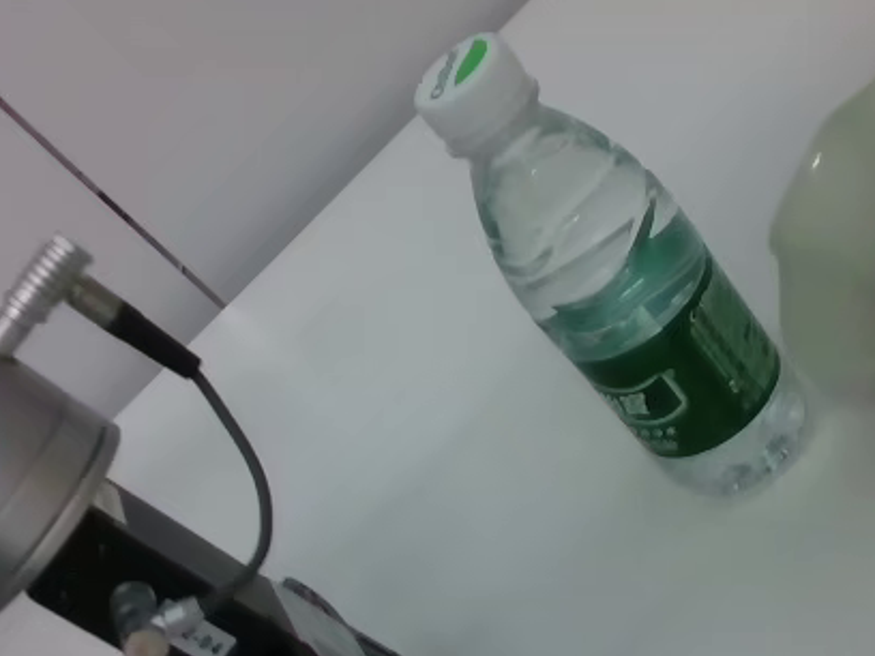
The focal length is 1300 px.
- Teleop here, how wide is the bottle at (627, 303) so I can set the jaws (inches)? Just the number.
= 2
